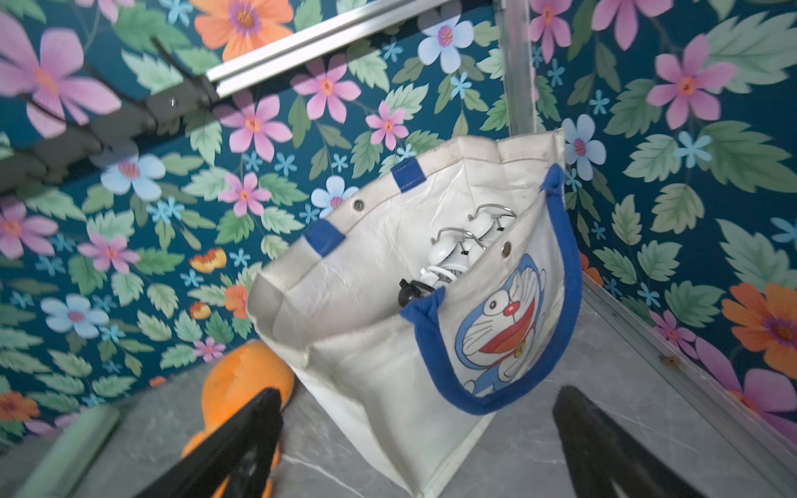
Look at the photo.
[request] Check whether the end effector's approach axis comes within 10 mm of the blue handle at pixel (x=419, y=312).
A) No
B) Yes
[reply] A) No
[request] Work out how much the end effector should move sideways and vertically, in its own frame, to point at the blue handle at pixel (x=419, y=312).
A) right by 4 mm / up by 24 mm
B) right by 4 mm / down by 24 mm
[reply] B) right by 4 mm / down by 24 mm
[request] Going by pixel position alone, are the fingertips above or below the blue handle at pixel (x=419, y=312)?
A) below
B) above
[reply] A) below
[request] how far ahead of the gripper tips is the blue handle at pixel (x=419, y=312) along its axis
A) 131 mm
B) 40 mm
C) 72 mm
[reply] C) 72 mm
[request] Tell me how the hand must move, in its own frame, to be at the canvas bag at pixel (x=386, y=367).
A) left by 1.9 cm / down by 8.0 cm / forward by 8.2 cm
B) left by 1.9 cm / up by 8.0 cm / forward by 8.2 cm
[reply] A) left by 1.9 cm / down by 8.0 cm / forward by 8.2 cm
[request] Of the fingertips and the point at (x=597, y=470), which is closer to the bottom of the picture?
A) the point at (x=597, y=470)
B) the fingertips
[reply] A) the point at (x=597, y=470)
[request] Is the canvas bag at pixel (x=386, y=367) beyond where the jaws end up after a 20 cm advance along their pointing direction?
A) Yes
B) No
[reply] B) No
